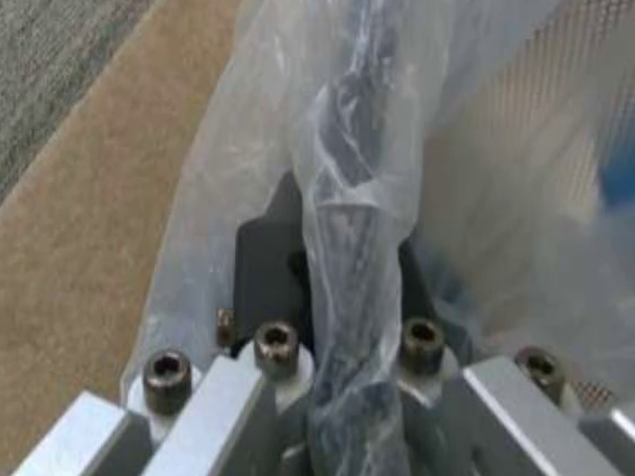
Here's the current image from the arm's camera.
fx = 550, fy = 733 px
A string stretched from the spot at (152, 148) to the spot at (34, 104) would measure 107 millimeters.
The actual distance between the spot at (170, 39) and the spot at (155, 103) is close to 55 millimeters.
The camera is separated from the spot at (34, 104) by 442 millimeters.
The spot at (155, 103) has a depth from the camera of 462 millimeters.
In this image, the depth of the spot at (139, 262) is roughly 415 millimeters.
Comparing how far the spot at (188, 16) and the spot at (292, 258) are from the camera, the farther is the spot at (188, 16).
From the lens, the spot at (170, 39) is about 487 millimeters away.
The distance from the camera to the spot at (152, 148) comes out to 449 millimeters.
